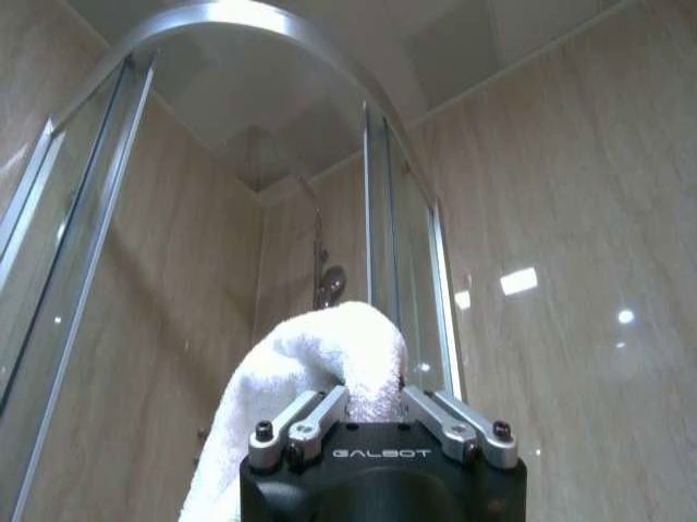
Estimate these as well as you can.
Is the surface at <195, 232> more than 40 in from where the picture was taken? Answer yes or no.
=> yes
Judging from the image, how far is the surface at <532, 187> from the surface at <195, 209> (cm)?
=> 122.2 cm
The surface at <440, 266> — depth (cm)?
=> 113.8 cm
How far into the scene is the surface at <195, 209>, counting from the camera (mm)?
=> 1409 mm
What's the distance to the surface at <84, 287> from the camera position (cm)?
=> 58.5 cm
